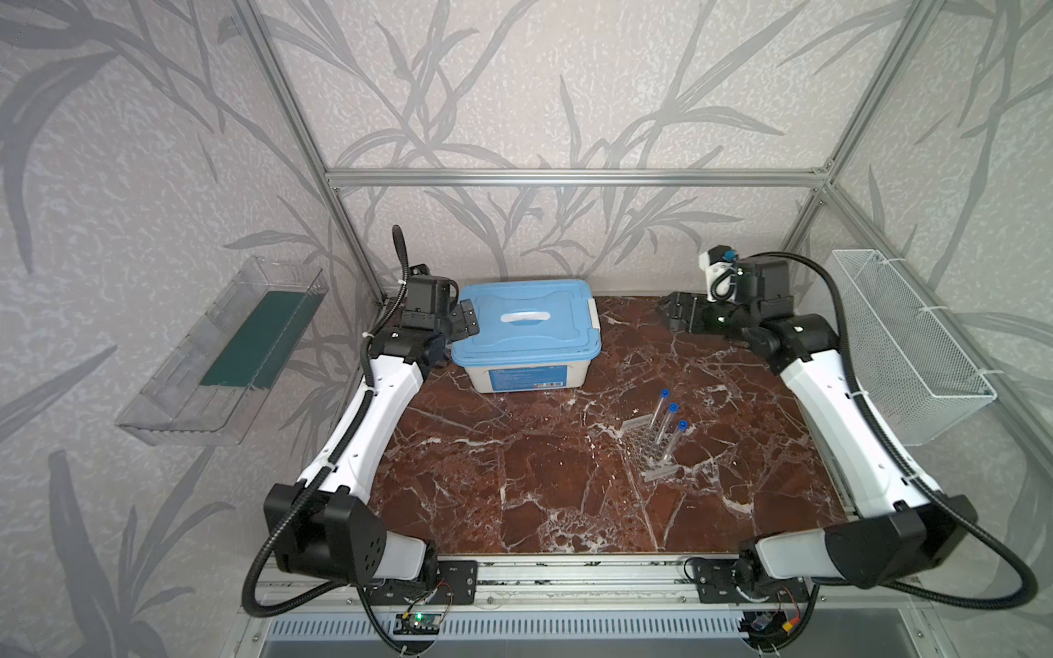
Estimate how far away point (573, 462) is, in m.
0.906
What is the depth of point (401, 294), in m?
0.603
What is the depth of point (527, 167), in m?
0.970
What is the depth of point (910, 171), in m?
0.778
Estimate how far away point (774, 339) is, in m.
0.513
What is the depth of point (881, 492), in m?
0.412
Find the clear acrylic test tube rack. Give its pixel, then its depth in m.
(657, 461), 0.899 m
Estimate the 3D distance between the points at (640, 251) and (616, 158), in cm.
30.0
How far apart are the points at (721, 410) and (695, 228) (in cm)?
49.4
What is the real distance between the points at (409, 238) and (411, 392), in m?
0.707
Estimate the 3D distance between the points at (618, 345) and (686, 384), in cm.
20.6
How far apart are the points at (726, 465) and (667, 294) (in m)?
0.549
